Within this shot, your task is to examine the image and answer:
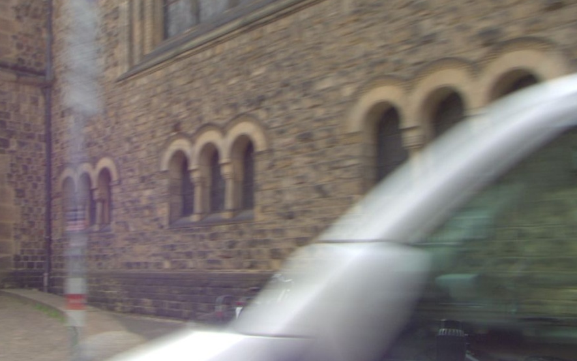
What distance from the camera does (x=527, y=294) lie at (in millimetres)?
1417

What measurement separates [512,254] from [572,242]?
11 centimetres

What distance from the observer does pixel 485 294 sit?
144cm

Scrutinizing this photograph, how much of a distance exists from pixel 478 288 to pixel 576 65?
18.0 inches

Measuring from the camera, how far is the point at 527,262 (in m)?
1.45

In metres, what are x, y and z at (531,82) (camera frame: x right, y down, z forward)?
(0.48, -0.18, 1.45)

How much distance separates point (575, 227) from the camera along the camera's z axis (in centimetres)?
145

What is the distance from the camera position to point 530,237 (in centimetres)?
140

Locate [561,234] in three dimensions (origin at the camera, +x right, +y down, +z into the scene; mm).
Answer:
(534, 113, 1409)

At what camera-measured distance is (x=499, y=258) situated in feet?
4.76

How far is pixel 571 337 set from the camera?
282 centimetres

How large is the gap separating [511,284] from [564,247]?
123mm

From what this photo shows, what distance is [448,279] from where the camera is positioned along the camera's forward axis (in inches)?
56.7

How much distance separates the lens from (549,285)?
1.39 metres

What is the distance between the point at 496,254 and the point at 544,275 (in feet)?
0.32

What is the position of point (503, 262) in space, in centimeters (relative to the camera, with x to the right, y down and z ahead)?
(43, 17, 140)
